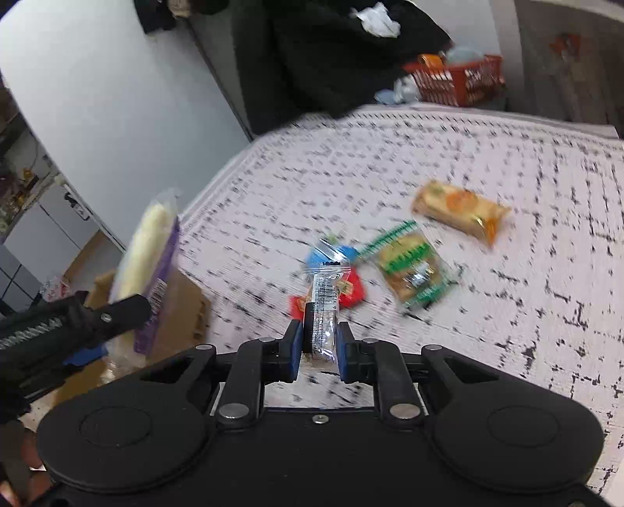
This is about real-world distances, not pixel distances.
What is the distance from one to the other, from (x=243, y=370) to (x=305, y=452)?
3.5 cm

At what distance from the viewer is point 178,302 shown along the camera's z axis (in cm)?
25.3

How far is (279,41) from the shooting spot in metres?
0.412

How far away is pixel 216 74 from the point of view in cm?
123.6

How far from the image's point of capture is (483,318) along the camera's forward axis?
0.606 feet

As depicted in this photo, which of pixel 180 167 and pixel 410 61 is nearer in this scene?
pixel 410 61

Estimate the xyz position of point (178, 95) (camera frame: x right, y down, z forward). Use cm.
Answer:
(-69.5, -79.6, 114.3)

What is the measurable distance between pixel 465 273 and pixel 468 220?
0.045 meters

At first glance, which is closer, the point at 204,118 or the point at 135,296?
the point at 135,296

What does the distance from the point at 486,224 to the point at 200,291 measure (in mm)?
288

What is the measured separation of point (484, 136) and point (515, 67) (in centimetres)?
20.7

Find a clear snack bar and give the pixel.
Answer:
(323, 307)

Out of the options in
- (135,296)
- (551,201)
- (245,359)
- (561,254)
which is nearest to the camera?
(245,359)

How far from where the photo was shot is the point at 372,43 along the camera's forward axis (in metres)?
0.455

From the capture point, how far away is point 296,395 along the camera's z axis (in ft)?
0.678

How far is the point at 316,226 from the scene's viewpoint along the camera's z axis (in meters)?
0.329

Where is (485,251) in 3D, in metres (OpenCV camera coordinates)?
(0.139, -0.005, 0.217)

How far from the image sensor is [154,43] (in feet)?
3.047
